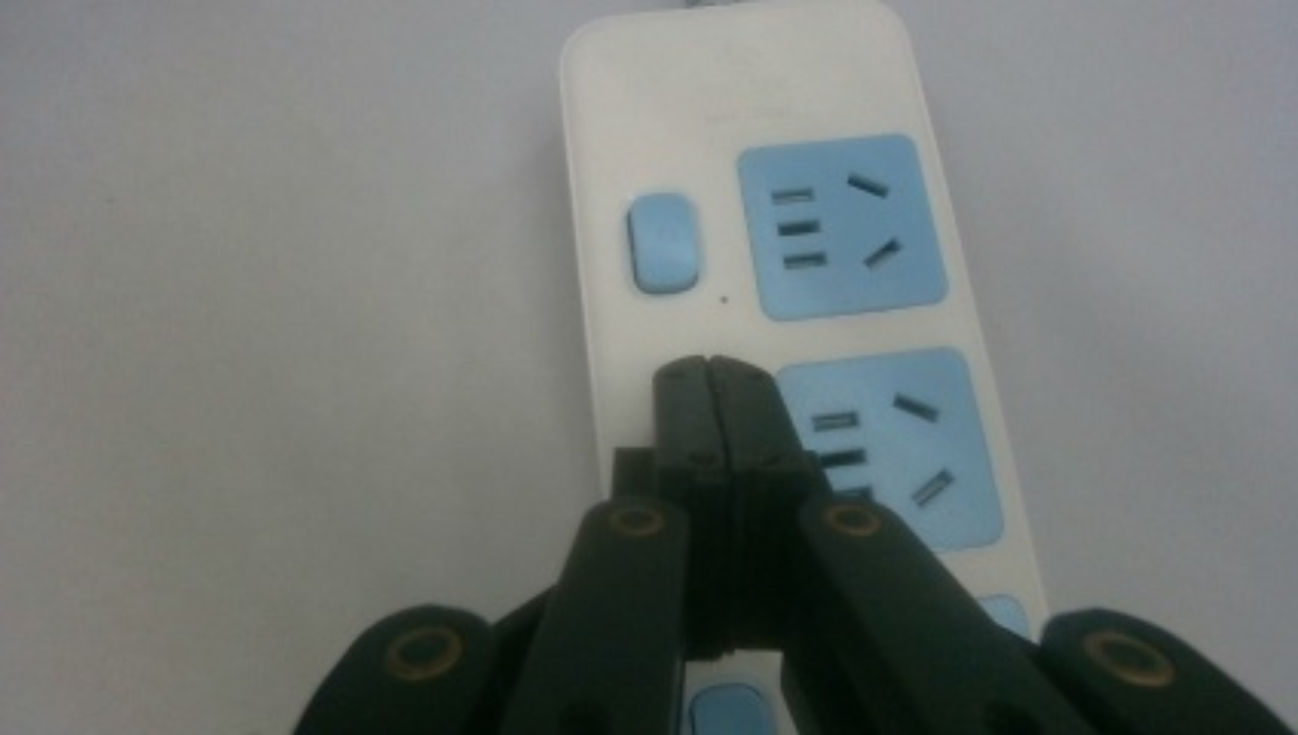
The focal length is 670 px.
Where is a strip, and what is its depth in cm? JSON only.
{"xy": [782, 231], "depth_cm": 12.2}
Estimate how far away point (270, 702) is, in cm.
13.0
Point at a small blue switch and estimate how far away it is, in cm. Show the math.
Position in the image: (659, 240)
Edges: (664, 194), (664, 292)
Size in pixels = 292 − 194 = 98 px
Physical size ≈ 1.8 cm
Depth = focal length × physical size / size in pixels = 670 × 1.8 / 98 = 12.3 cm
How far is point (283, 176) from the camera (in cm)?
15.5
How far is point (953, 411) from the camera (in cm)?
11.5
